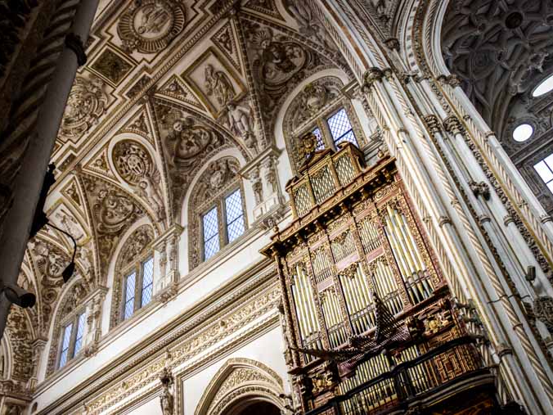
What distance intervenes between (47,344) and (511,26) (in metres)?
18.7

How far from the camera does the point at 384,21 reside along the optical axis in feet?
36.5

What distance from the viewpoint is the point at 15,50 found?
2.75 meters

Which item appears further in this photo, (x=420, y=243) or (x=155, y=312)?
(x=155, y=312)

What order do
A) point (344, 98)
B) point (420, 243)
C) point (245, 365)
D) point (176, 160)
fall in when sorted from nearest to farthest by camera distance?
point (420, 243) → point (245, 365) → point (344, 98) → point (176, 160)

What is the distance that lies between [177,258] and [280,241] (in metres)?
5.53

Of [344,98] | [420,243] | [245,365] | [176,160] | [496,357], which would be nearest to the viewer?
[496,357]

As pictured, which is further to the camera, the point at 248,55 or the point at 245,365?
the point at 248,55

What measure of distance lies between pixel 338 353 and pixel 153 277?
9.08m

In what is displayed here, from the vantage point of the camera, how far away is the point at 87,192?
56.5 ft

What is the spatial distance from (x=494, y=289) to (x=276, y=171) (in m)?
7.56

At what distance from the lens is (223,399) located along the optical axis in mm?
10381

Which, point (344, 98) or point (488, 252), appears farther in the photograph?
point (344, 98)

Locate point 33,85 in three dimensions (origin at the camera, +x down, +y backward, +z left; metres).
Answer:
(-0.72, -2.88, 1.44)

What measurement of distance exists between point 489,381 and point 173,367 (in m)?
8.22

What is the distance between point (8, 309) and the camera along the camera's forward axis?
252cm

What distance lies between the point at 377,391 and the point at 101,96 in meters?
12.7

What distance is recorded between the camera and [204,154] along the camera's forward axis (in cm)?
1591

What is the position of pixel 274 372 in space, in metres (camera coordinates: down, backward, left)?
(3.30, -9.63, 0.04)

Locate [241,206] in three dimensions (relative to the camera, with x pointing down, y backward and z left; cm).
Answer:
(-2, -1381, 99)

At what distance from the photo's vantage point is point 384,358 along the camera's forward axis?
23.6 feet

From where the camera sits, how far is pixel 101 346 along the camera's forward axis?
1508 cm

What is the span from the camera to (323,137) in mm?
12408
